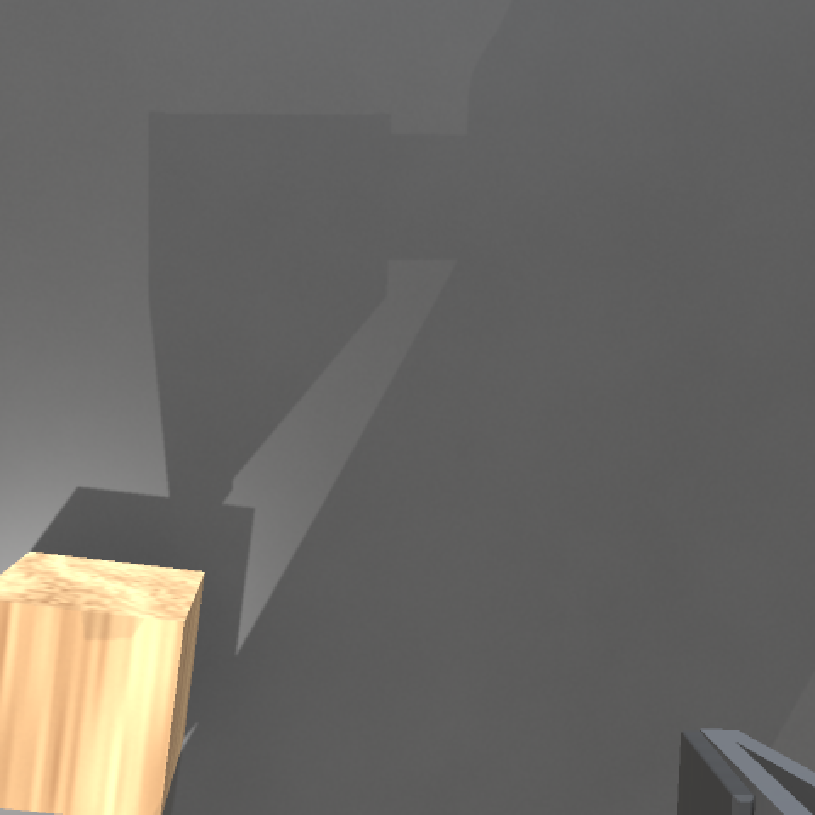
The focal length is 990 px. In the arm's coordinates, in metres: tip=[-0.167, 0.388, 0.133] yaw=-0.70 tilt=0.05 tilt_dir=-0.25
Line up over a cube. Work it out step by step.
Cube: pixel (82, 681)
Going straight down, the gripper lands at: (325, 616)
Gap right in the picture ≈ -0.034 m
Gap up in the picture ≈ 0.000 m
Picture right, in the arm's axes = (cos(yaw), sin(yaw)) = (cos(-0.70), sin(-0.70)) = (0.765, -0.644)
Picture up, in the arm's axes = (-sin(yaw), cos(yaw)) = (0.644, 0.765)
Move = gap right × picture right + gap up × picture up = -0.034 × (0.765, -0.644) + 0.000 × (0.644, 0.765) = (-0.026, 0.022) m
Goal = tip + move = (-0.167, 0.388) + (-0.026, 0.022) = (-0.193, 0.410) m
Distance to move = √((-0.026)² + 0.022²) = 0.034 m
Already lined up (within 0.02 m)? 0.034 ≥ 0.02, so no
